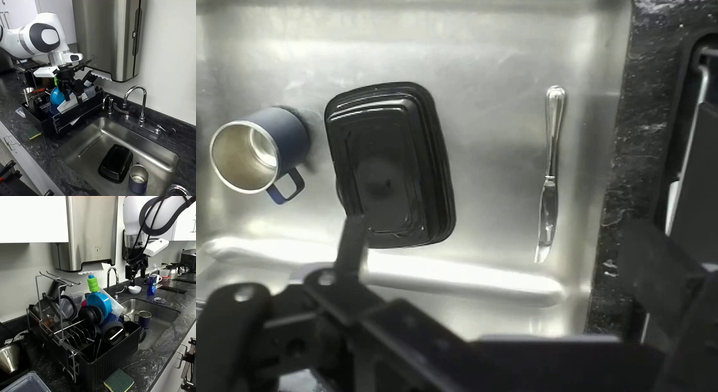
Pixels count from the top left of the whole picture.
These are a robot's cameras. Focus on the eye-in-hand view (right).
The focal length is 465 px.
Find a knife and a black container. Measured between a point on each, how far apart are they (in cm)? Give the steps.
Knife: at (550, 176), depth ≈ 57.6 cm
Black container: at (392, 165), depth ≈ 57.8 cm
Gap across the image ≈ 19.6 cm
Depth gap = 57.8 − 57.6 = 0.2 cm
Total distance = √(gap across the image² + depth gap²) = √(19.6² + 0.2²) = 19.6 cm
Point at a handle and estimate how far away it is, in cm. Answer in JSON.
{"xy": [299, 188], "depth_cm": 62.2}
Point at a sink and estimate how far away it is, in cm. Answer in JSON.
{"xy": [499, 24], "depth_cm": 53.5}
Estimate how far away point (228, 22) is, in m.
0.604
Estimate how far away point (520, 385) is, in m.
0.073
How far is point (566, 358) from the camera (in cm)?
9.0
